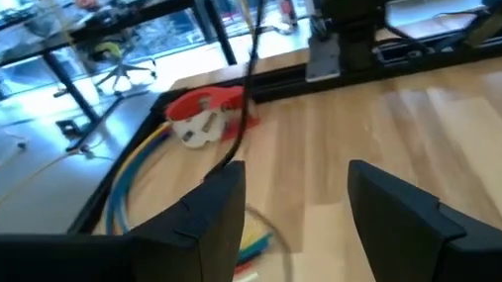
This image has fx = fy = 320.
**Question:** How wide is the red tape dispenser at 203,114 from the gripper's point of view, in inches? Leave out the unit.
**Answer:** 4.1

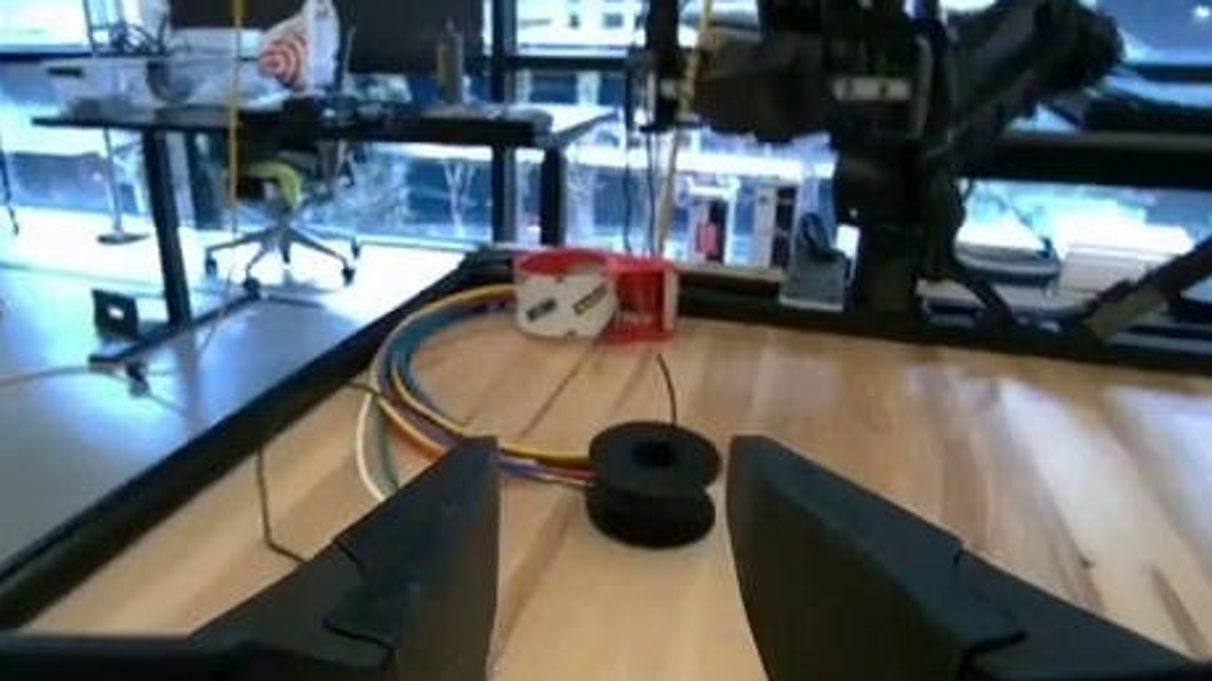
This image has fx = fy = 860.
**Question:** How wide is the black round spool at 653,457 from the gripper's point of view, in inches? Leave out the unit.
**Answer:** 2.2

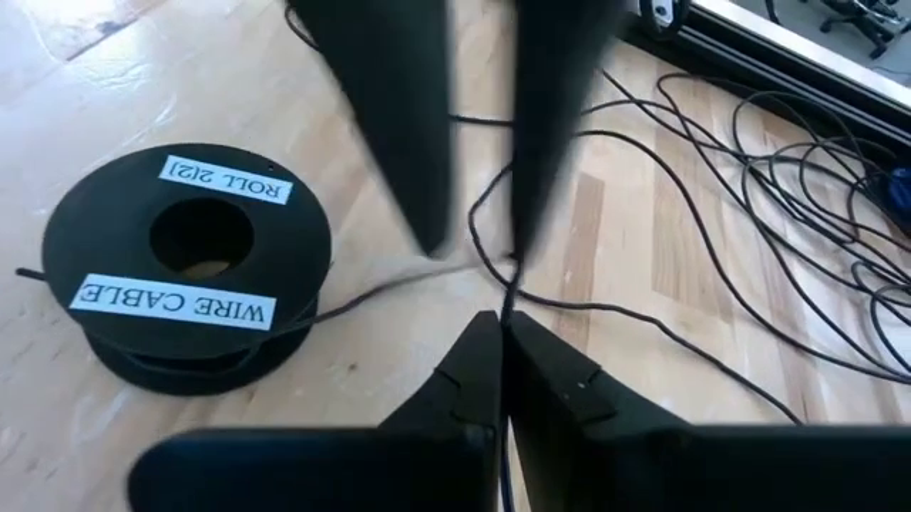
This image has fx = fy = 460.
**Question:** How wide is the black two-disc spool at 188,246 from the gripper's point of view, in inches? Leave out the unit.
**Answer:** 2.7

